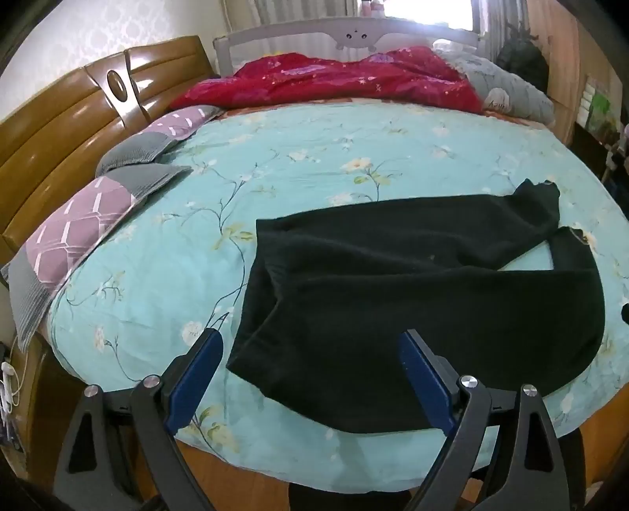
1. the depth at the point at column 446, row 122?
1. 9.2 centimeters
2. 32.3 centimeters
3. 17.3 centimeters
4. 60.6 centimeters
4
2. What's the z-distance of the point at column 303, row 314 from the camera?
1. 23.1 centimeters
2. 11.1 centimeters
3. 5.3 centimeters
1
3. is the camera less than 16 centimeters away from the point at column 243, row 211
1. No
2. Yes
1
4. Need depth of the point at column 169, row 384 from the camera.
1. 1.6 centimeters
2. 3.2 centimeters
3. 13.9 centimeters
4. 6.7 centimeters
4
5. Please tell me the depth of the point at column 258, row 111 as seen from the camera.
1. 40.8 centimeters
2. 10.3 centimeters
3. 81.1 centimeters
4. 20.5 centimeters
3
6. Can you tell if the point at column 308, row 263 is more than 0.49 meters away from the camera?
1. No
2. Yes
1
